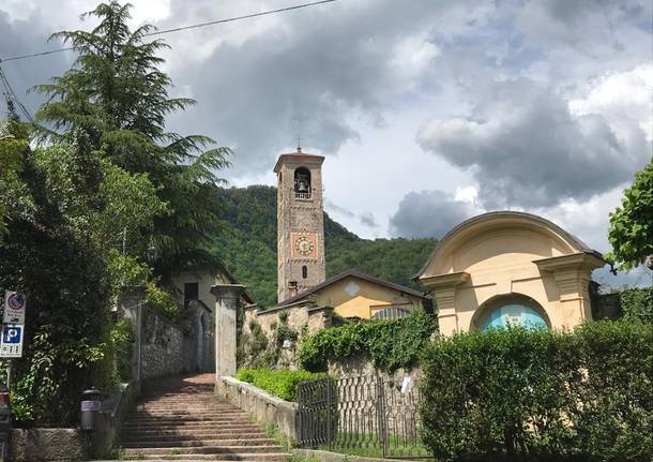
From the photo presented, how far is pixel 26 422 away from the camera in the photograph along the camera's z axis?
1072cm

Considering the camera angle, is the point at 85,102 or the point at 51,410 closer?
the point at 51,410

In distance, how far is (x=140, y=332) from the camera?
67.6 ft

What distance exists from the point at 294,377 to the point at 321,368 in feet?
10.5

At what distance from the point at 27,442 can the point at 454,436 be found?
22.3 ft

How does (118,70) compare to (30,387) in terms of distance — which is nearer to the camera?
(30,387)

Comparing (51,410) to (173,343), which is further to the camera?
(173,343)

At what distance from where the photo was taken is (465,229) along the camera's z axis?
49.6ft

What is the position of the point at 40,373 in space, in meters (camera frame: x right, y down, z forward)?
(-4.90, 2.44, 11.03)

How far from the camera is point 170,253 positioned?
93.0 ft

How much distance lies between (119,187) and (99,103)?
1097 centimetres

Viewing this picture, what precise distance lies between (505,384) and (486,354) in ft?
1.70

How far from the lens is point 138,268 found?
1778 centimetres

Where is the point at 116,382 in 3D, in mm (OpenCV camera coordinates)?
(-5235, 3757, 16047)

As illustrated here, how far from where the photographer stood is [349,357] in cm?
1780

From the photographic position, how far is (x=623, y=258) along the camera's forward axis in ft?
34.7

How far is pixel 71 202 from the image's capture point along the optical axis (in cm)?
1298

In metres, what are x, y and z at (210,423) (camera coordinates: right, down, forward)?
(-2.73, 4.54, 15.18)

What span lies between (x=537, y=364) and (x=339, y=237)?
231 feet

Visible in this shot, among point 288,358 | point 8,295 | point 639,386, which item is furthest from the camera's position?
point 288,358

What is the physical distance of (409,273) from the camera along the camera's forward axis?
54.2 m

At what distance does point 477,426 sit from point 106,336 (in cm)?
690

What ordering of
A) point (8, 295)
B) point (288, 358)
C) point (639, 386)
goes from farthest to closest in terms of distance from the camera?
1. point (288, 358)
2. point (8, 295)
3. point (639, 386)
